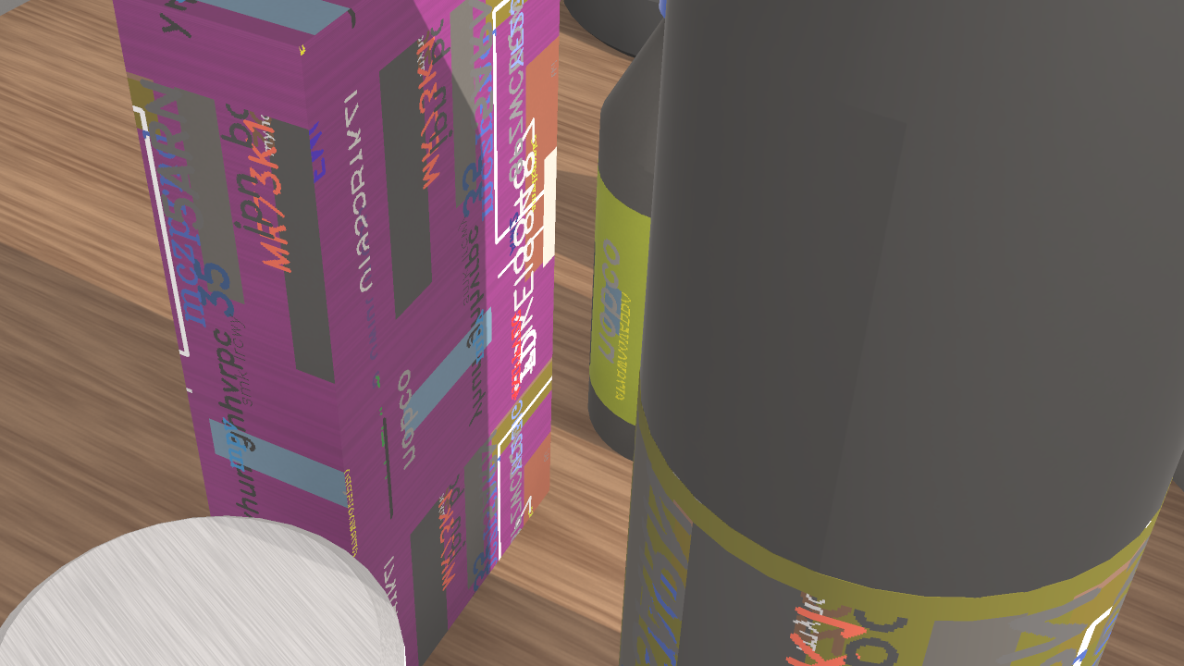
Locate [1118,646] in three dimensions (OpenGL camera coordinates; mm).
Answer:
(143, -85, -408)

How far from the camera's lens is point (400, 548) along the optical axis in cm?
35.7

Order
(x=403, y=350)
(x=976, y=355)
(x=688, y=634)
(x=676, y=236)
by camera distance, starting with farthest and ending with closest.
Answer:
(x=403, y=350)
(x=688, y=634)
(x=676, y=236)
(x=976, y=355)

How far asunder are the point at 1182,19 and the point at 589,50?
0.49 m

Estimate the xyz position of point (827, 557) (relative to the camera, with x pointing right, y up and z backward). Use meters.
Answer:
(0.034, -0.032, -0.218)

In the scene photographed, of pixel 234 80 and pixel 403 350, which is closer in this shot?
pixel 234 80

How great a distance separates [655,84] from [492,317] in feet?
0.25

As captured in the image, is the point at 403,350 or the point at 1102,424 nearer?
the point at 1102,424

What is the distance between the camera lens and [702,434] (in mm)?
223

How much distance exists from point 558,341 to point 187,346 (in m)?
0.20

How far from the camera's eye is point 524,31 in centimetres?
33.0

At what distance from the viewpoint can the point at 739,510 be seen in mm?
224

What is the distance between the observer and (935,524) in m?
0.21

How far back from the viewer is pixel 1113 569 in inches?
9.00

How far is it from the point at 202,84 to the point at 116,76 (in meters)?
0.37

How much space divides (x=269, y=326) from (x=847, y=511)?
13.6cm

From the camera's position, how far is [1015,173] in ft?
0.56

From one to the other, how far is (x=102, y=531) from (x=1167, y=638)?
11.71 inches

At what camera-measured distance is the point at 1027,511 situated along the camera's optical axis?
0.682 feet

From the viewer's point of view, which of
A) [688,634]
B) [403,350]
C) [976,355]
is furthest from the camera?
[403,350]

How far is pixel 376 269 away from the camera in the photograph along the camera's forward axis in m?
0.30

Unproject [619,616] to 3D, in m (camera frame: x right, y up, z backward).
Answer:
(0.007, -0.077, -0.410)
